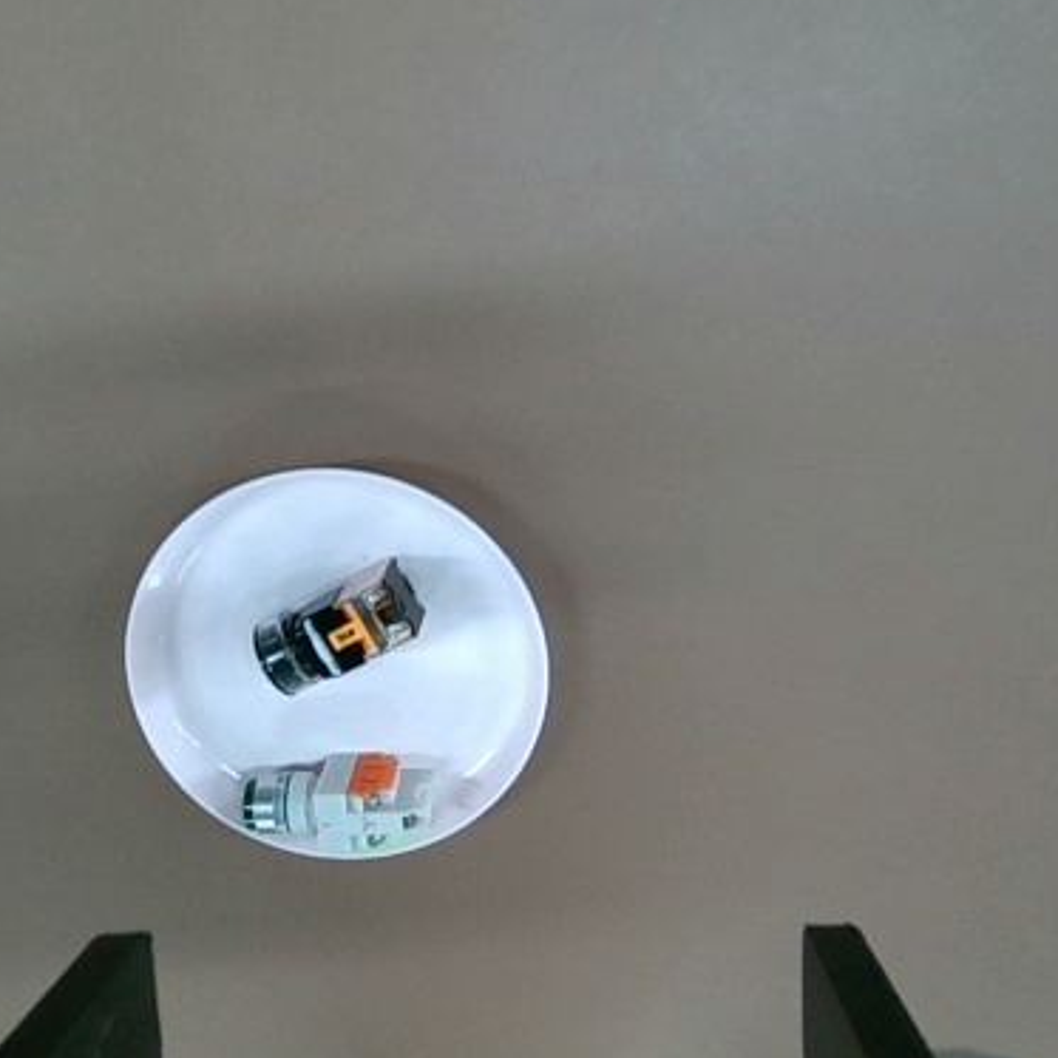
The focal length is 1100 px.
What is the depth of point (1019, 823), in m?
0.52
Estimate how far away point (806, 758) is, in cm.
50.8
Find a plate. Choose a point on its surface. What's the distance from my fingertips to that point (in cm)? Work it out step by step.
Where the fingertips would meet: pixel (478, 948), depth ≈ 16.4 cm
Plate: pixel (452, 702), depth ≈ 49.8 cm
Forward = object depth - fingertip depth = 49.8 - 16.4 = 33.4 cm
Right of the fingertips ≈ -3.4 cm
Down from the fingertips ≈ 1.0 cm
Straight-line distance = √(forward² + right² + down²) = √(33.4² + (-3.4)² + 1.0²) = 33.6 cm
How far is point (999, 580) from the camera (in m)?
0.48
